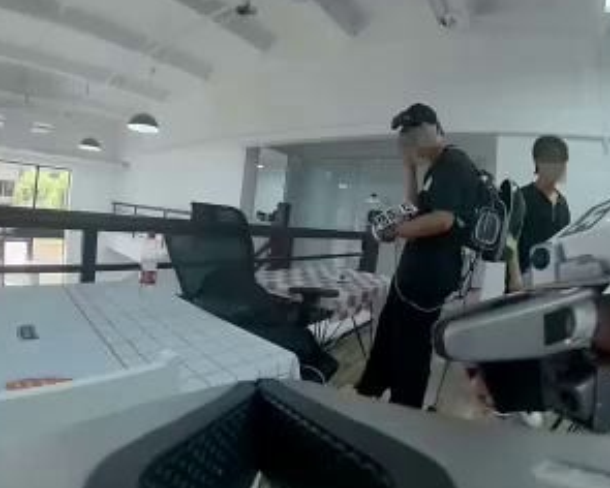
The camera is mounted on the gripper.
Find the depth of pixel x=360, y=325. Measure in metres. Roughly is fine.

3.3 metres

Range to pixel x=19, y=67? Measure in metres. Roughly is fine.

3.5 metres

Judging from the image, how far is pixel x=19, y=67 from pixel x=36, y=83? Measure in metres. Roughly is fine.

0.4 metres

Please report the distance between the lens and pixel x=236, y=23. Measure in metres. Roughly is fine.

3.4 metres

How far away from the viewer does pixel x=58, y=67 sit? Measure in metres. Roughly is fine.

3.6 metres

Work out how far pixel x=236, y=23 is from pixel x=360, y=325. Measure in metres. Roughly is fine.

4.0 metres

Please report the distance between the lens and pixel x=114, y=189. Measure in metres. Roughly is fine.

5.1 metres

